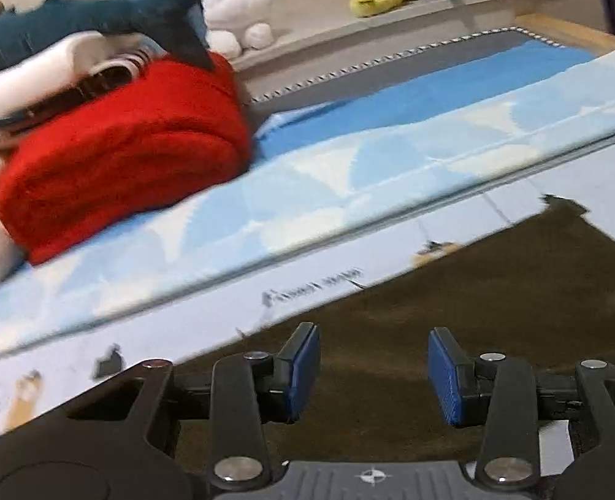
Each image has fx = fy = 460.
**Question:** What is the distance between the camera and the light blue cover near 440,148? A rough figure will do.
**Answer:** Approx. 709mm

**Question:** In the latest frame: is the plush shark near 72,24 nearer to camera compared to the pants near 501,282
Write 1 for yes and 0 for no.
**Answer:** 0

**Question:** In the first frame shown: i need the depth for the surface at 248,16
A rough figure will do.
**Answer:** Approx. 1233mm

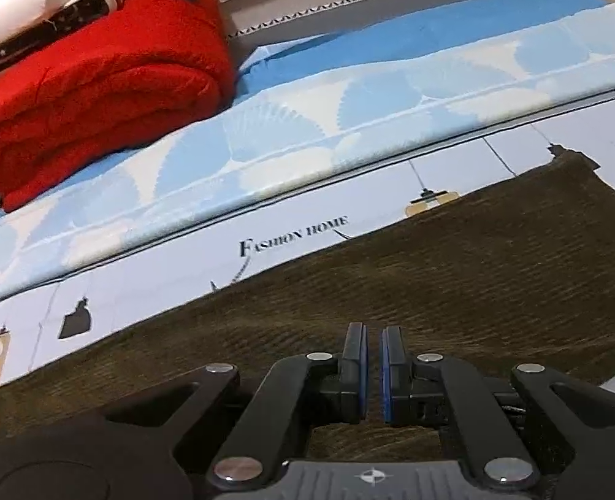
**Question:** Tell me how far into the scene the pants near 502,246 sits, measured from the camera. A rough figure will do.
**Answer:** Approx. 391mm

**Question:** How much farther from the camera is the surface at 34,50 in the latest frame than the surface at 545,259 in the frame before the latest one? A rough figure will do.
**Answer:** 312mm

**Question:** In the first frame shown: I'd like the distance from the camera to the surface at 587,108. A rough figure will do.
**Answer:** Approx. 633mm

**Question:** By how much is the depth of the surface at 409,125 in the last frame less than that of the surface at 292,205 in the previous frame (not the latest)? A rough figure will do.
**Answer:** 147mm

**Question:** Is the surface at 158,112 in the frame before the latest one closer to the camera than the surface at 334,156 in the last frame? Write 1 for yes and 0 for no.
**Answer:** 0

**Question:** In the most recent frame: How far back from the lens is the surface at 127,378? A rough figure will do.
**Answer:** Approx. 426mm

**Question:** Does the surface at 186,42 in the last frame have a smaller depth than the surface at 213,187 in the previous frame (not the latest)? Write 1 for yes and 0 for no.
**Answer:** 1

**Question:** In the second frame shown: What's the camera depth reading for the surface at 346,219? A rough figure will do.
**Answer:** Approx. 495mm

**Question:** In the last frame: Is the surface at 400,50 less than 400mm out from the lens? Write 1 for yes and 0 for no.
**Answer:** 0

